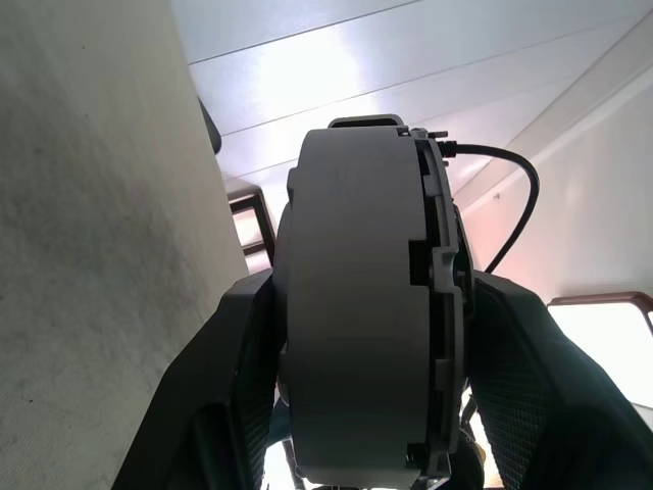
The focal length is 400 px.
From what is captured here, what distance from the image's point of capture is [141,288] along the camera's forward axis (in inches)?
9.29

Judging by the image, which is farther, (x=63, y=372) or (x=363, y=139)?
(x=63, y=372)

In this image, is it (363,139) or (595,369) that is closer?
(595,369)

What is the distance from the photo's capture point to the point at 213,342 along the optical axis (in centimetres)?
7.0

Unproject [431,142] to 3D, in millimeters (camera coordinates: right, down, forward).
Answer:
(28, -28, 105)

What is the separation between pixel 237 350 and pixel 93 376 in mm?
138

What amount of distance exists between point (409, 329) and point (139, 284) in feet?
0.671

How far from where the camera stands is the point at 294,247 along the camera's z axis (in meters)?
0.084

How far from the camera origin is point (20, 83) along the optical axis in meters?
0.174

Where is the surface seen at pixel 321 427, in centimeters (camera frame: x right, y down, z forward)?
(-0.1, 3.6, 8.1)

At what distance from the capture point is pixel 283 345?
8.4cm

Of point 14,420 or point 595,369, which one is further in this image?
point 14,420

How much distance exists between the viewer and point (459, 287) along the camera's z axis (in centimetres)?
8.5

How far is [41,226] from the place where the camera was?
161mm

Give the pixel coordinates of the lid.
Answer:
[447, 305]

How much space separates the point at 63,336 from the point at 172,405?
0.126 m

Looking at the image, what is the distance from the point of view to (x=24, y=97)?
175mm

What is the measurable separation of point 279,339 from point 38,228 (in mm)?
131
